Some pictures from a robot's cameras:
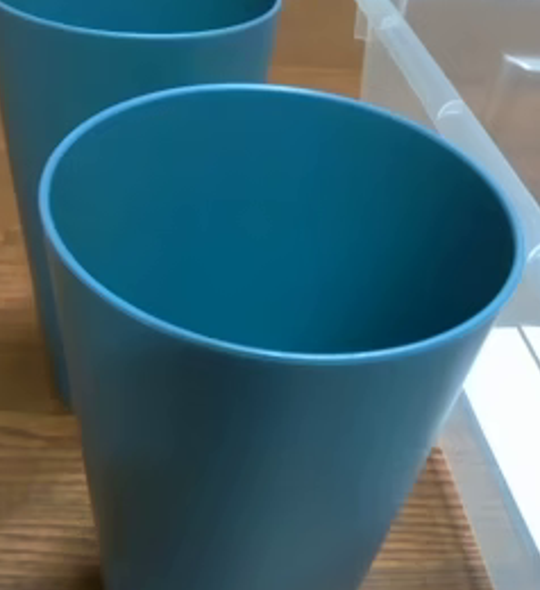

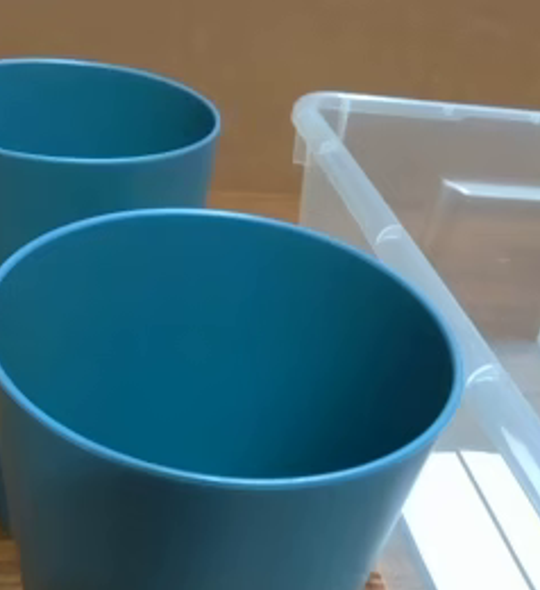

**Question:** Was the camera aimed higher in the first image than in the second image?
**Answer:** No

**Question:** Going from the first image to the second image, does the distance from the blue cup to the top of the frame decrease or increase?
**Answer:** Increase

